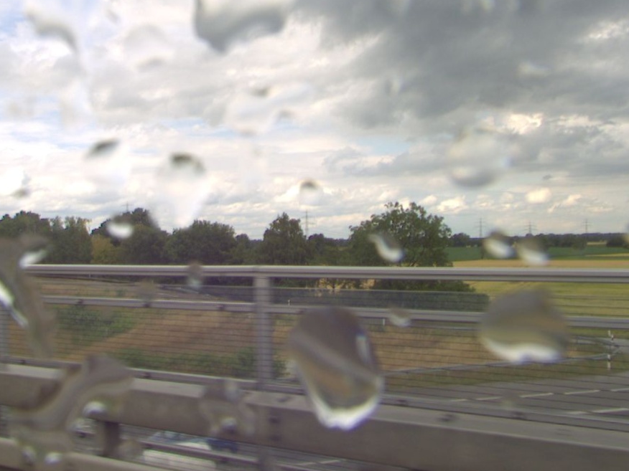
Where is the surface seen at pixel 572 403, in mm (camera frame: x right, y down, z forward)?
(13534, 8751, 40659)

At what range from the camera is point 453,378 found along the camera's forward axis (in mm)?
48044

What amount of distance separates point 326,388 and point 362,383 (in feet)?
10.5

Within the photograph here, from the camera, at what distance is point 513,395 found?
139 ft

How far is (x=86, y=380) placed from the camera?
147 feet

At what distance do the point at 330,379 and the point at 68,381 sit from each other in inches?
685

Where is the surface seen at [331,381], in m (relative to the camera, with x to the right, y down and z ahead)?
(0.93, 9.29, 47.12)

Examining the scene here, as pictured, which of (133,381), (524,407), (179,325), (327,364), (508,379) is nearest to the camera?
(524,407)

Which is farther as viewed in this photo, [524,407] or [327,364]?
[327,364]

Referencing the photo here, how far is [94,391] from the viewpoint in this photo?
40.0 meters

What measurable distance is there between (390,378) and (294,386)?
7.77 meters

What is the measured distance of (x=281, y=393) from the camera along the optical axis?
42.3 meters

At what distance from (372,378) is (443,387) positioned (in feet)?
17.2

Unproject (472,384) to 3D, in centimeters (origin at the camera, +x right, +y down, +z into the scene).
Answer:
(952, 891, 4579)

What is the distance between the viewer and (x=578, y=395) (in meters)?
42.8

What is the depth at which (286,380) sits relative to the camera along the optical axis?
4477 centimetres

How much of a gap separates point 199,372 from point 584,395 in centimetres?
2254

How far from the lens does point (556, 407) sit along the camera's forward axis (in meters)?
39.7

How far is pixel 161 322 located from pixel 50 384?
33.9m

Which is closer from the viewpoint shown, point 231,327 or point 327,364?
point 327,364

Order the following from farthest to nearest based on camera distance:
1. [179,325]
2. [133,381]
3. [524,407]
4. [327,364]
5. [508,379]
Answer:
[179,325], [327,364], [508,379], [133,381], [524,407]

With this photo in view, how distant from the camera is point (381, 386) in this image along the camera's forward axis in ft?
148

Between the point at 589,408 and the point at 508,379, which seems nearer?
the point at 589,408
